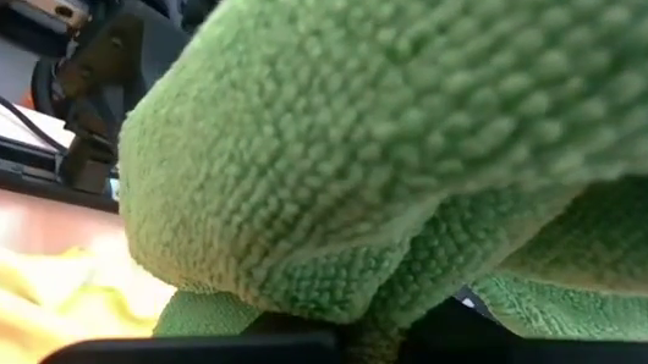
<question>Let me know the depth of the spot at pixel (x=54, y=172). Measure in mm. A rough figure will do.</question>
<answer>approx. 457 millimeters</answer>
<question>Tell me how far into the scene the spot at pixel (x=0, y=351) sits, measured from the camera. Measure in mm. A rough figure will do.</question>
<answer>approx. 281 millimeters</answer>
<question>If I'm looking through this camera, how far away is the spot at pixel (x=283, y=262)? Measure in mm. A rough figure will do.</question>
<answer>approx. 60 millimeters</answer>
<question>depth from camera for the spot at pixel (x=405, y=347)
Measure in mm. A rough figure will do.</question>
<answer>approx. 64 millimeters</answer>
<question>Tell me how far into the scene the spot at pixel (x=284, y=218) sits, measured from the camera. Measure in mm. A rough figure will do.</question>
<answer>approx. 57 millimeters</answer>
